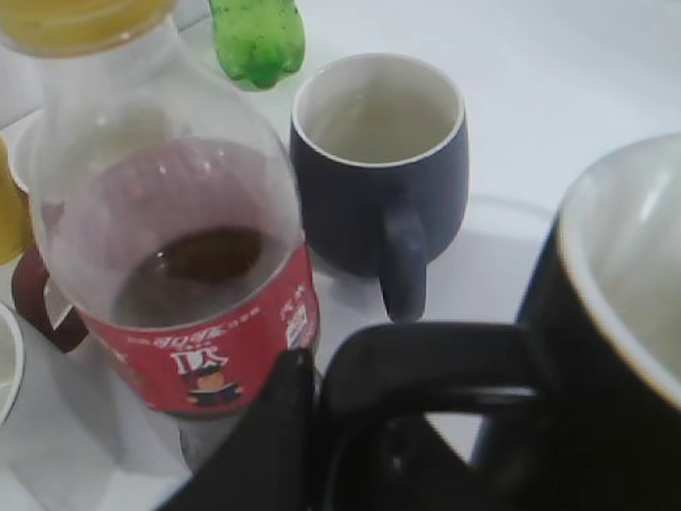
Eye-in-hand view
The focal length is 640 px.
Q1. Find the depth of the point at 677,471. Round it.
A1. 0.07 metres.

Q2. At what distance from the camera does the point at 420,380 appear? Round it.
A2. 0.08 metres.

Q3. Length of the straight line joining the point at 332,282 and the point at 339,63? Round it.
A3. 0.11 metres.

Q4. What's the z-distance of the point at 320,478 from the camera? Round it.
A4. 0.09 metres.

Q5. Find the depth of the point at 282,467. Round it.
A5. 0.08 metres.

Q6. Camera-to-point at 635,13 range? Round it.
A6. 0.45 metres.

